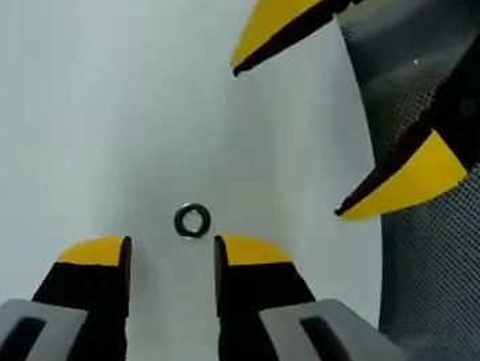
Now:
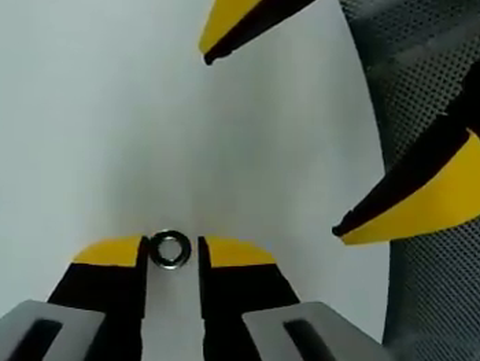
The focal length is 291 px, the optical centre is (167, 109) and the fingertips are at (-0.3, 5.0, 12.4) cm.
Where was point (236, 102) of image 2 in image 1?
[248, 106]
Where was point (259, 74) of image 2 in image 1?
[269, 84]
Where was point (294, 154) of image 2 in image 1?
[295, 150]
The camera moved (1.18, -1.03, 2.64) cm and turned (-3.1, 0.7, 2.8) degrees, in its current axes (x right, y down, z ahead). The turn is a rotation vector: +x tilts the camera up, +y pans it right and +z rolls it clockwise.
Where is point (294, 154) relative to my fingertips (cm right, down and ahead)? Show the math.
In image 1: (295, 150)
Lens distortion: significant, but it mostly cancels in the depth
Corrected for the turn = (295, 150) rotated by (3.1, -0.7, -2.8) degrees = (292, 128)
Parallax in y = 128 - 154 = -26 px
Pixels from centre = 128 - 109 = 19 px
Depth = (focal length * move down - pixels from centre * move ahead) / parallax = (291 * (-1.03) - 19 * 2.64) / (-26) = (-299.73 - 50.16) / (-26) = -349.89 / (-26) = 13.5 cm
Right of the camera: about 6.3 cm
Down from the camera: about 2.2 cm
Offset = (right, down, depth) - fingertips = (6.3, 2.2, 13.5) - (-0.3, 5.0, 12.4) = (6.6, -2.8, 1.1) cm
Is that point where the fingertips would close? no
